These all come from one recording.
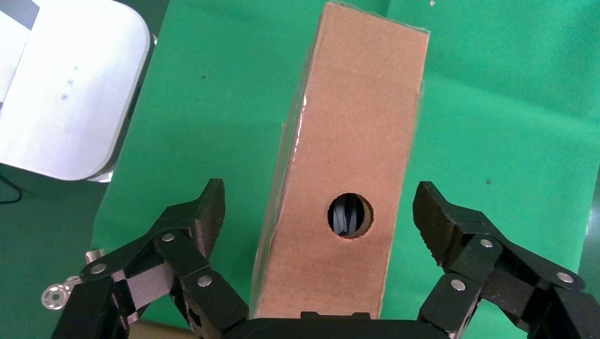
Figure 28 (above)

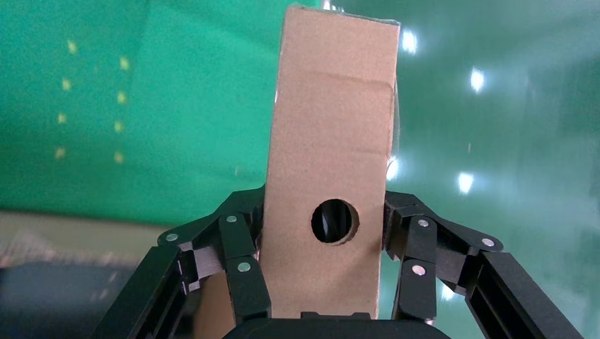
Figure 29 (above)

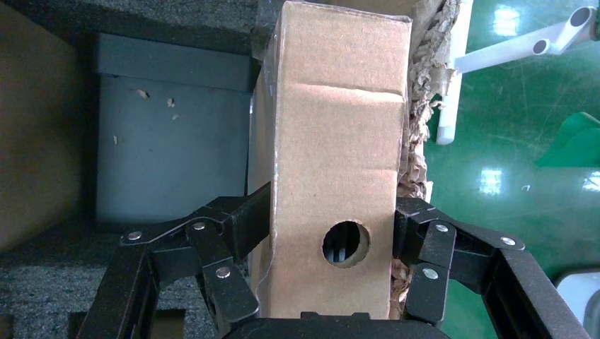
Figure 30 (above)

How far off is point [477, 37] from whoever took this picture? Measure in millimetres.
1093
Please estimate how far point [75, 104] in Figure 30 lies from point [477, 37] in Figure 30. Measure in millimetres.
1229
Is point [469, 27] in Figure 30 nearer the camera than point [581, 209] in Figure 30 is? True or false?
True.
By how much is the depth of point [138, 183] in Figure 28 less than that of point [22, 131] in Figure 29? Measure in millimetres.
78
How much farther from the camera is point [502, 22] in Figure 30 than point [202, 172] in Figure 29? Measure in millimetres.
542
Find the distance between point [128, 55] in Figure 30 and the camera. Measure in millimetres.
300
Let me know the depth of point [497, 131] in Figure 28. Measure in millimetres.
383
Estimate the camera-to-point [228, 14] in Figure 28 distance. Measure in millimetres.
383
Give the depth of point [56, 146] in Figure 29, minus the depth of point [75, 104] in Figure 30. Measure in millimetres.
135
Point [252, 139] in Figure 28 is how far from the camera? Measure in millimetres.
373
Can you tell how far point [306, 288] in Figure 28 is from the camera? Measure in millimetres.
130
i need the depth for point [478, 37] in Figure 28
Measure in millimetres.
391
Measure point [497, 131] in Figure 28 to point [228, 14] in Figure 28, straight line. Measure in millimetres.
365
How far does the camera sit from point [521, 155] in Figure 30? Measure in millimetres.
1246
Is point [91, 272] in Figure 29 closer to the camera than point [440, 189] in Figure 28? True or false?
False.
